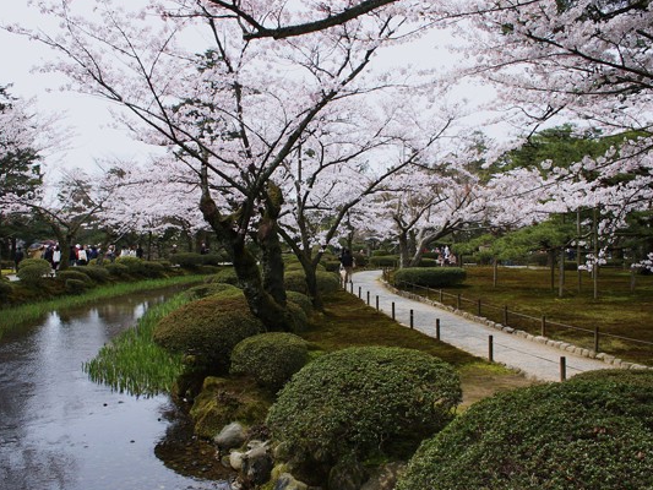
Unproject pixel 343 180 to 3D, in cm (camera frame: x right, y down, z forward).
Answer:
(50, -189, 1652)

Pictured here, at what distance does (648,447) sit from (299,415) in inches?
112

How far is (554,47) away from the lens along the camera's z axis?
5.97 m

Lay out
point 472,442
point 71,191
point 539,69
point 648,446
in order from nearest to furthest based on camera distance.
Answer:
point 648,446
point 472,442
point 539,69
point 71,191

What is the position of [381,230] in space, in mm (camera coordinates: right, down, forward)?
(3392, -871, 34762)

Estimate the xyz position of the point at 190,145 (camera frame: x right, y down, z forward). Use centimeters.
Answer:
(-353, -259, 1450)

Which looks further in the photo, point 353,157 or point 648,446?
point 353,157

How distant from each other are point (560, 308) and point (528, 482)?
13457 millimetres

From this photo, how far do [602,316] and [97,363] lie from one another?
11.1 metres

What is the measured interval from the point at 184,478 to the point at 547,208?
13.6m

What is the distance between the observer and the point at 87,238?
39301 mm

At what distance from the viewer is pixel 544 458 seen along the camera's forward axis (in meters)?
2.76

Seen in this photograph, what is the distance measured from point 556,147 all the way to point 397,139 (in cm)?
583

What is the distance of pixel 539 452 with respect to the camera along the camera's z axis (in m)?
2.77

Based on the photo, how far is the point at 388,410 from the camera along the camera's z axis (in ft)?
14.9

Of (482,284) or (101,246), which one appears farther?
(101,246)

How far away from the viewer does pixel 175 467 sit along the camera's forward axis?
5.88 meters

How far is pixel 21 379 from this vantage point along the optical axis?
30.3ft

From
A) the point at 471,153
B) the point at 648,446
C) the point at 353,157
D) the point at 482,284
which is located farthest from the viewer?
the point at 482,284

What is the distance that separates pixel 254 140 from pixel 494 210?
12.5 m

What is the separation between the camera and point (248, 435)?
6.20m

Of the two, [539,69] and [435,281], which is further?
[435,281]

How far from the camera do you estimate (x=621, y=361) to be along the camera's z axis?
27.8 ft
